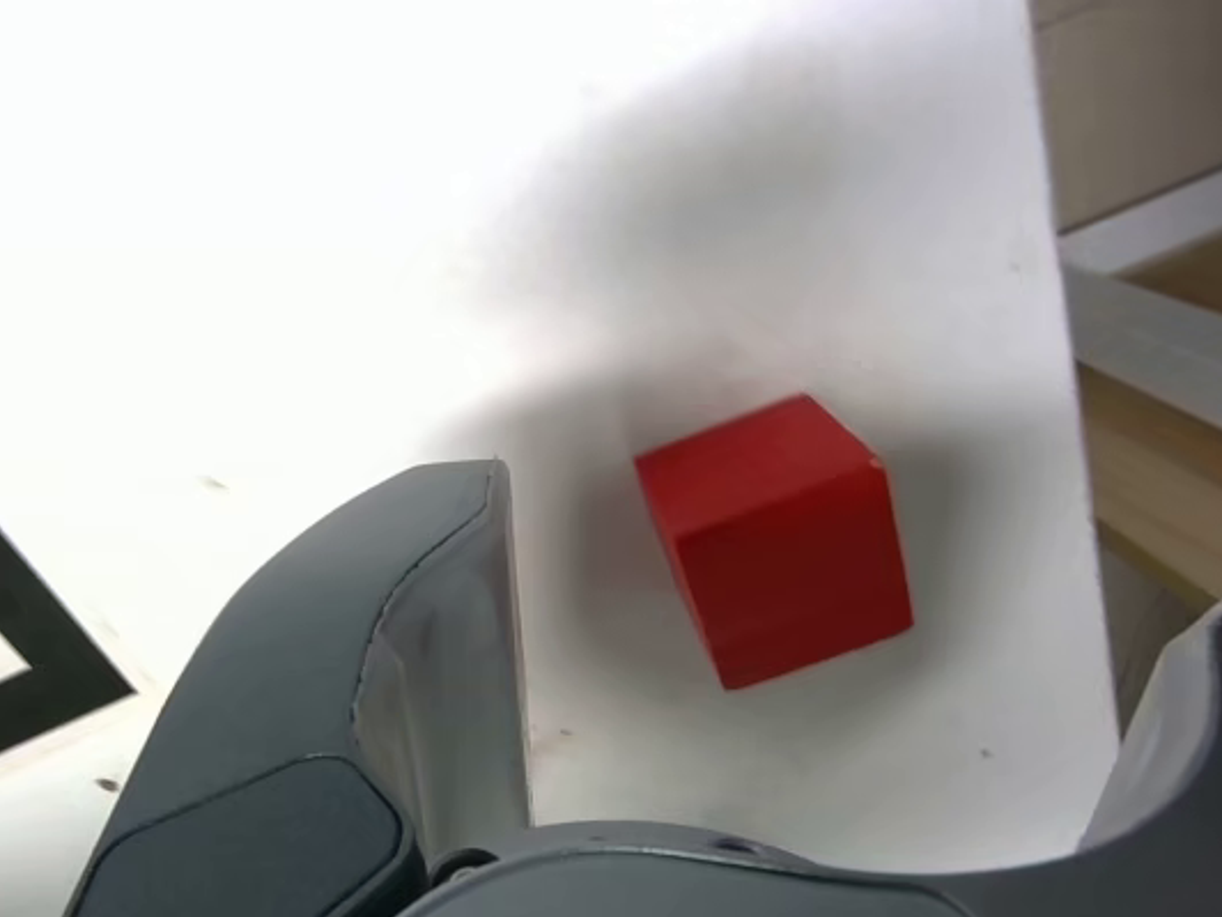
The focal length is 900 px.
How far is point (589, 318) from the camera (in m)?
0.184
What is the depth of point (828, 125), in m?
0.169
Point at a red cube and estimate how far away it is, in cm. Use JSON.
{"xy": [772, 506], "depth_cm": 16.2}
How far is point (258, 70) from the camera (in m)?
0.159
